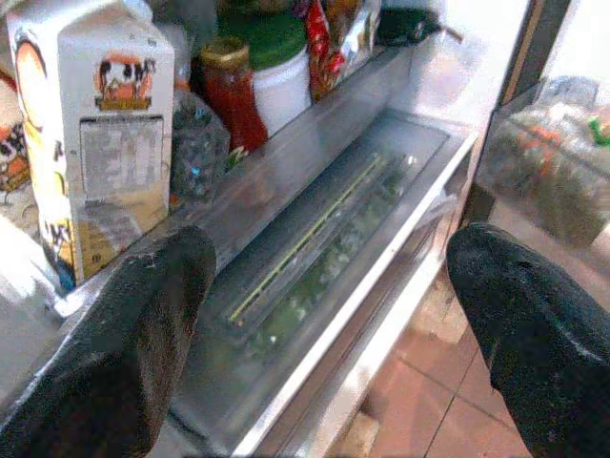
By how much does the camera's distance to the spot at pixel (181, 30) exceed its distance to the spot at pixel (518, 389)? In meters, please.
Answer: Approx. 0.214 meters.
By how much does the camera's distance to the spot at pixel (128, 236) exceed its distance to the spot at pixel (150, 39)? In meters, please.
Answer: Approx. 0.045 meters.
By how much does the camera's distance to the spot at pixel (584, 192) exceed its distance to the milk carton near (94, 124)? In meters, please.
Answer: Approx. 0.141 meters.
By how much does the camera's distance to the spot at pixel (469, 68) exceed its distance to the spot at pixel (223, 385)? In meters, please.
Answer: Approx. 0.140 meters.
How long would a straight line from the spot at pixel (584, 192) to the milk carton near (94, 124) be? In meters, please.
Answer: Approx. 0.400 meters.
Not the pixel distance, the real one: how far is the spot at pixel (150, 39) from the spot at pixel (469, 68)? In meters, please.
Answer: Approx. 0.388 meters.
